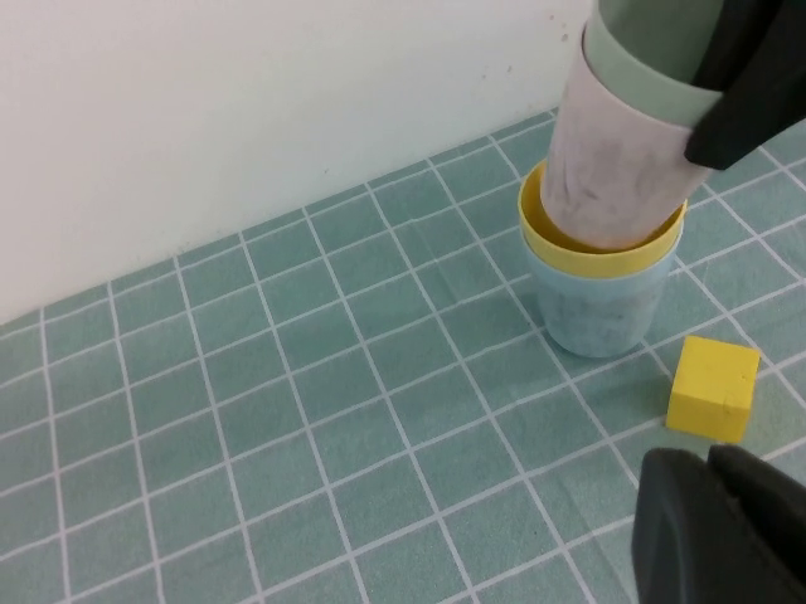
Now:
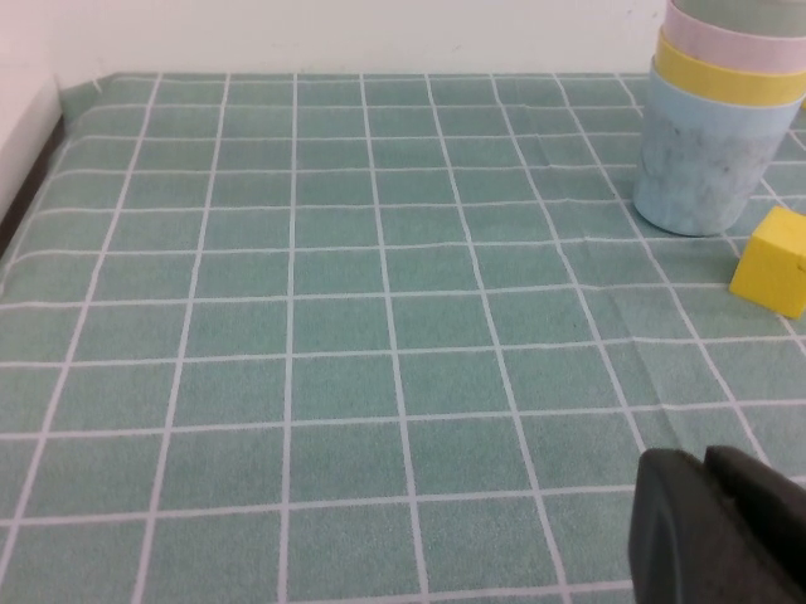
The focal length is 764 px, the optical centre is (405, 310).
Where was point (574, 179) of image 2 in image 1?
[486, 314]
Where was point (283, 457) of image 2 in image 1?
out of view
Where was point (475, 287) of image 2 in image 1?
[430, 511]
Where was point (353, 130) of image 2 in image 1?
[255, 321]
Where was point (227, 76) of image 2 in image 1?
[108, 287]
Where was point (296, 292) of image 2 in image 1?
[264, 585]
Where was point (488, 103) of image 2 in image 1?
[376, 231]
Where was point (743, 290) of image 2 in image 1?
[680, 425]
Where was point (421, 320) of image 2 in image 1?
[390, 579]
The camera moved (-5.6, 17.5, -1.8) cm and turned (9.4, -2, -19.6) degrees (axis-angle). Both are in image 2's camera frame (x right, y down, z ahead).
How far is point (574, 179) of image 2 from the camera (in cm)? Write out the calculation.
Match in image 1: (486, 314)
Lens distortion: small
With the camera's turn undone = (486, 314) rotated by (-9.4, 2, 19.6) degrees = (487, 471)
Disparity in y = 471 - 179 = 292 px
Pixels from centre = 471 - 310 = 161 px
Depth = (focal length * move down - pixels from centre * move ahead) / disparity = (764 * 17.5 - 161 * (-1.8)) / 292 = (13370 - (-289.8)) / 292 = 13659.8 / 292 = 46.8 cm
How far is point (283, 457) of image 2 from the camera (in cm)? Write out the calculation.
Match in image 1: out of view, so can't triangulate
Estimated depth: about 29.8 cm
